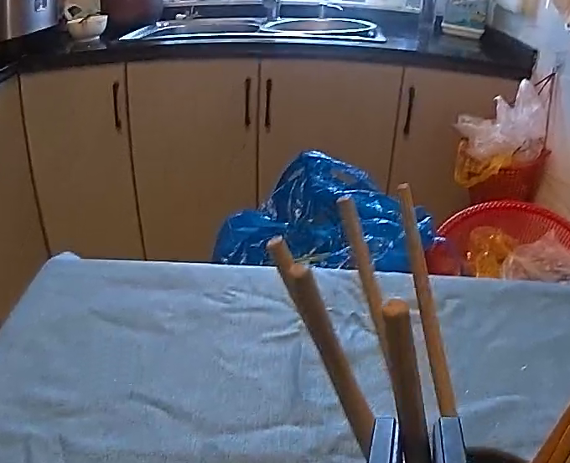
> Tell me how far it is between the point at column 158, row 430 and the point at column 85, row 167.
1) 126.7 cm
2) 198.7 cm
1
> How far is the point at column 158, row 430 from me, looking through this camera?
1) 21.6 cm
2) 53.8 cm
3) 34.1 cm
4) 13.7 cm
3
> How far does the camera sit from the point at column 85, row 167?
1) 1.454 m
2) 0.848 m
1
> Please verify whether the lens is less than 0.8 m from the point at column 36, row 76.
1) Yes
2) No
2
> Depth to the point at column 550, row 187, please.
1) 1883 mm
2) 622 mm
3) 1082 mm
3
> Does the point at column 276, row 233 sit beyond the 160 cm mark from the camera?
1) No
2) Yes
1
